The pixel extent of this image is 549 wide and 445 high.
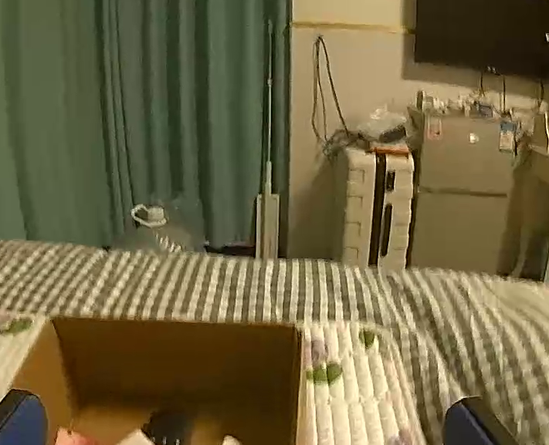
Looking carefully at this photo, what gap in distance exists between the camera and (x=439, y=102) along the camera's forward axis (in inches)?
72.41

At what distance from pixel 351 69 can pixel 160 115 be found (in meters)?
0.912

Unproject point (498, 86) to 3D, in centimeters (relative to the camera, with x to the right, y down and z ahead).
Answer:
(101.6, -62.7, 193.7)

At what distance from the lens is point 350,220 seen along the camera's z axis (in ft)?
5.895

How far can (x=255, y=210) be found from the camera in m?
2.292

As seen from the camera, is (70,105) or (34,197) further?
(70,105)

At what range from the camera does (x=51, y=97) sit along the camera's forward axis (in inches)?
66.38

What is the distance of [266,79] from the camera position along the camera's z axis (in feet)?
7.017

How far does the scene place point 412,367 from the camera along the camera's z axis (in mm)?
441

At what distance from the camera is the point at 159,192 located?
7.541ft

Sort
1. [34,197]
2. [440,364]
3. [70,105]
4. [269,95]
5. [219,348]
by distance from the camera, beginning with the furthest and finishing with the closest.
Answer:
[269,95], [70,105], [34,197], [440,364], [219,348]

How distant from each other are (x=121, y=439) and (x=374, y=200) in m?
1.515

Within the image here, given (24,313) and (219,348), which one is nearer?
(219,348)

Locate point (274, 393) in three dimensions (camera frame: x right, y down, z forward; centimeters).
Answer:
(0.1, 15.0, 40.0)

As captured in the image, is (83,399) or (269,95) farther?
(269,95)

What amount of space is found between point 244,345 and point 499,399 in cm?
22.5

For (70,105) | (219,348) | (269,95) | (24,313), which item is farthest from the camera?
(269,95)

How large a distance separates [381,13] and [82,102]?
54.45 inches

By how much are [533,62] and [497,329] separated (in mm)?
1885

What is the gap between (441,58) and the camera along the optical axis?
1.913 metres

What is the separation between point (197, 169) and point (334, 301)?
178.1 centimetres

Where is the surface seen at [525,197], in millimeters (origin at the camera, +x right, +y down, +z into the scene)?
(1126, -130, 1931)

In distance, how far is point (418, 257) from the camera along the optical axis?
1.841 m
